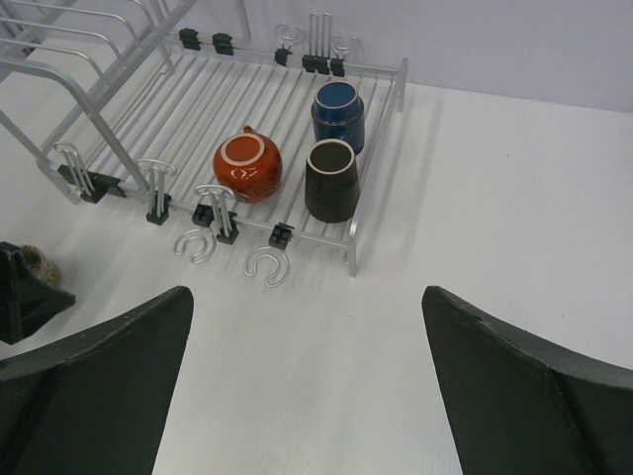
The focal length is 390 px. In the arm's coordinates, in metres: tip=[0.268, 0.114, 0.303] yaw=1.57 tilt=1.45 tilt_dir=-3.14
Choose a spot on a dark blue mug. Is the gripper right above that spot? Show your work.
Dark blue mug: at (337, 106)
Going straight down, the gripper lands at: (329, 416)
Error right in the picture ≈ 0.021 m
Error up in the picture ≈ 0.303 m
Picture right, in the arm's axes = (cos(yaw), sin(yaw)) = (cos(1.57), sin(1.57)) = (0.001, 1.000)
Picture up, in the arm's axes = (-sin(yaw), cos(yaw)) = (-1.000, 0.001)
Move = error right * picture right + error up * picture up = 0.021 * (0.001, 1.000) + 0.303 * (-1.000, 0.001) = (-0.303, 0.021) m
Target = tip + move = (0.268, 0.114) + (-0.303, 0.021) = (-0.035, 0.135) m
Length of the move = sqrt((-0.303)^2 + 0.021^2) = 0.304 m
Lined up (within 0.02 m)? 0.304 >= 0.02, so no
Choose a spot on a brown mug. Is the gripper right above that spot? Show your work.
Brown mug: at (247, 162)
Going straight down, the gripper lands at: (329, 416)
Error right in the picture ≈ -0.082 m
Error up in the picture ≈ 0.248 m
Picture right, in the arm's axes = (cos(yaw), sin(yaw)) = (cos(1.57), sin(1.57)) = (0.001, 1.000)
Picture up, in the arm's axes = (-sin(yaw), cos(yaw)) = (-1.000, 0.001)
Move = error right * picture right + error up * picture up = -0.082 * (0.001, 1.000) + 0.248 * (-1.000, 0.001) = (-0.248, -0.082) m
Target = tip + move = (0.268, 0.114) + (-0.248, -0.082) = (0.020, 0.032) m
Length of the move = sqrt((-0.248)^2 + (-0.082)^2) = 0.261 m
Lined up (within 0.02 m)? 0.261 >= 0.02, so no
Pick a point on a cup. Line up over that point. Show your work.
Cup: at (332, 188)
Going straight down, the gripper lands at: (329, 416)
Error right in the picture ≈ 0.012 m
Error up in the picture ≈ 0.204 m
Picture right, in the arm's axes = (cos(yaw), sin(yaw)) = (cos(1.57), sin(1.57)) = (0.001, 1.000)
Picture up, in the arm's axes = (-sin(yaw), cos(yaw)) = (-1.000, 0.001)
Move = error right * picture right + error up * picture up = 0.012 * (0.001, 1.000) + 0.204 * (-1.000, 0.001) = (-0.204, 0.012) m
Target = tip + move = (0.268, 0.114) + (-0.204, 0.012) = (0.064, 0.126) m
Length of the move = sqrt((-0.204)^2 + 0.012^2) = 0.204 m
Lined up to begin with (within 0.02 m)? 0.204 >= 0.02, so no
